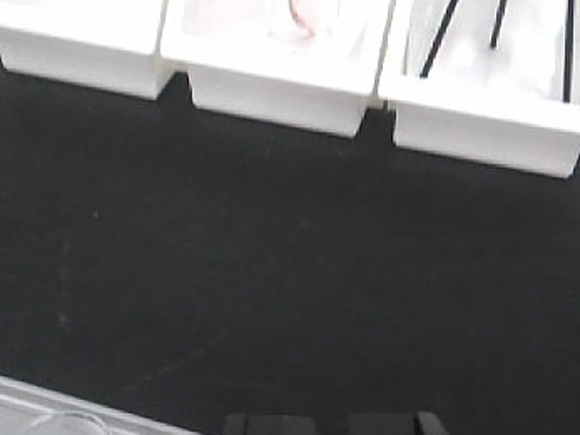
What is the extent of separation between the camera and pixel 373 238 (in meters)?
0.531

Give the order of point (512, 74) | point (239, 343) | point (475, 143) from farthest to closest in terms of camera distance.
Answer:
point (512, 74)
point (475, 143)
point (239, 343)

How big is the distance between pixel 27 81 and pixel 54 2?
8.1cm

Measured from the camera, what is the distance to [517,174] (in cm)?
58.6

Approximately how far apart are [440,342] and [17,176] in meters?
0.306

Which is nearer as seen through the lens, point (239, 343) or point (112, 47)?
point (239, 343)

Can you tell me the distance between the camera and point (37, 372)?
44.7 centimetres

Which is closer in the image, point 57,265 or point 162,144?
point 57,265

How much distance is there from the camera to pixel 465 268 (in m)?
0.512

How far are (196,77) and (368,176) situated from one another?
14.8cm

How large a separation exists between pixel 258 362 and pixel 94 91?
0.297 m

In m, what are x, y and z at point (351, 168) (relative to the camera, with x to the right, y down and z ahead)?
(0.044, -0.035, 0.586)

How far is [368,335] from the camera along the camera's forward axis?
0.469m

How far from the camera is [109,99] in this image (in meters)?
0.644

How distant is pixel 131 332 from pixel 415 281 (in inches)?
6.74

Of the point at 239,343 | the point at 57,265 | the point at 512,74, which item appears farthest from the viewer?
the point at 512,74

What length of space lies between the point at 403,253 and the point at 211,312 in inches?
5.06

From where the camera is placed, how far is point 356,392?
1.440 feet

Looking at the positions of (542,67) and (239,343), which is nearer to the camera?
(239,343)

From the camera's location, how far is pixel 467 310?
48.5 cm

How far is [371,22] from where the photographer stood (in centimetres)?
56.6

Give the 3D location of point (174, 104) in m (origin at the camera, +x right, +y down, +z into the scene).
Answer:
(-0.087, -0.086, 0.640)

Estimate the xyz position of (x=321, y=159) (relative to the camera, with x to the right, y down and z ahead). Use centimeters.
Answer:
(2.3, -4.1, 59.4)
